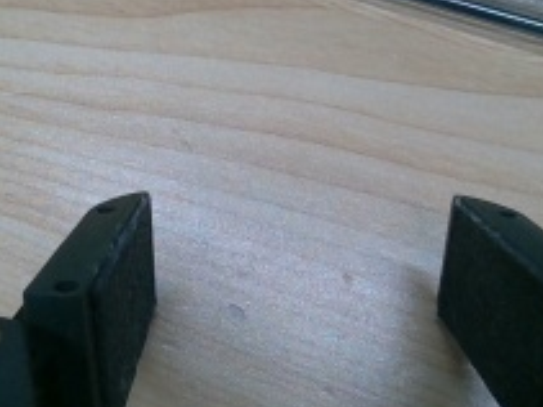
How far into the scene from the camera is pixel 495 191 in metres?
0.121

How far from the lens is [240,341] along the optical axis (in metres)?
0.103

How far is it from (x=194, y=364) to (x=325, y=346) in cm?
2.4

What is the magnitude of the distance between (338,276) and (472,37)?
77mm

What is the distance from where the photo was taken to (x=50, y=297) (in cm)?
6.2

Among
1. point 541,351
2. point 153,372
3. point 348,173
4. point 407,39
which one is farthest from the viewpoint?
point 407,39

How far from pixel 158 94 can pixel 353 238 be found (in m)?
0.058

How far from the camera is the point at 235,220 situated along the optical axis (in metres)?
0.116

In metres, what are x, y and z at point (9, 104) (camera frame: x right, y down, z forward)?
(-0.062, -0.023, 0.130)

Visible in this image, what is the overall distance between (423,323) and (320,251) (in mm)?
24

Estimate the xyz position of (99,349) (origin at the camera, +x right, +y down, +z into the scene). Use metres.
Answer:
(-0.021, 0.017, 0.065)

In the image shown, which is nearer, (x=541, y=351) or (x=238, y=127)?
(x=541, y=351)

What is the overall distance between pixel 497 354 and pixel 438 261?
0.118 feet

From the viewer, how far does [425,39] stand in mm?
144

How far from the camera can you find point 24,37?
0.462 ft

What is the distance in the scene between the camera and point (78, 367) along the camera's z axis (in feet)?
0.211

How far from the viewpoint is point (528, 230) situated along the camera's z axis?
8.1 centimetres

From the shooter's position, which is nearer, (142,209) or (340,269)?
(142,209)

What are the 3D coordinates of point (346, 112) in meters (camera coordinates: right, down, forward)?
(0.017, -0.021, 0.131)

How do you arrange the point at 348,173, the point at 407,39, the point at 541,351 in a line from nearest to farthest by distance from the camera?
the point at 541,351
the point at 348,173
the point at 407,39

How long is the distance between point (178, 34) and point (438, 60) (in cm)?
6.5

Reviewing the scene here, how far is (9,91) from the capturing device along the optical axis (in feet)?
0.433

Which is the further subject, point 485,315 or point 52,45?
point 52,45
